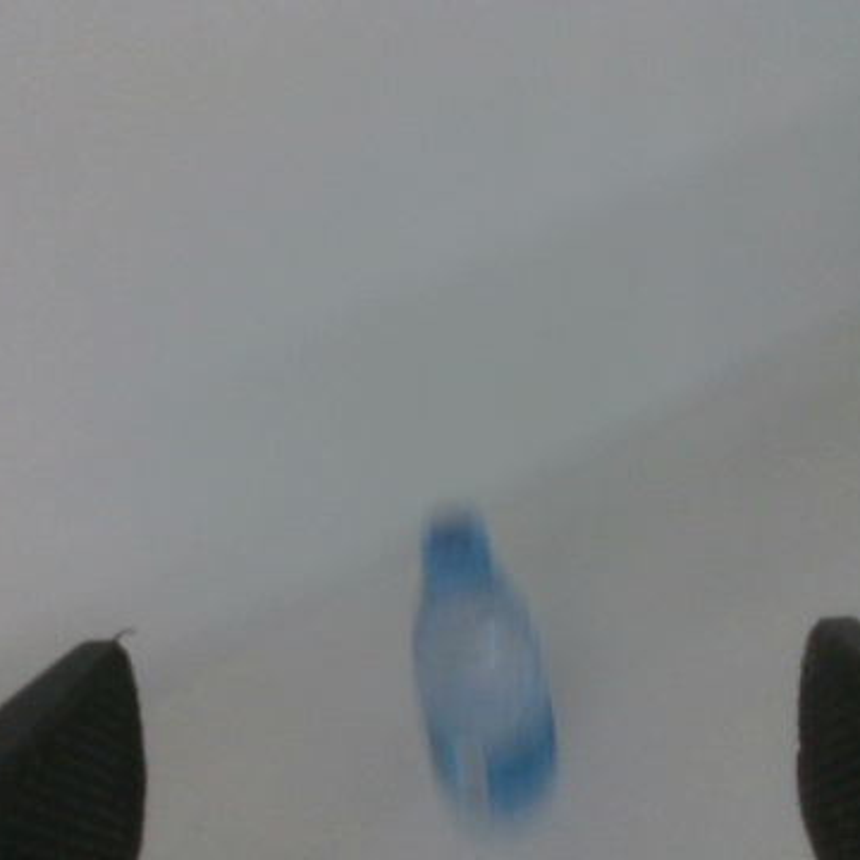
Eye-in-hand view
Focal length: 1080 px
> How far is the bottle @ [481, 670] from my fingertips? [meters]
0.383 m
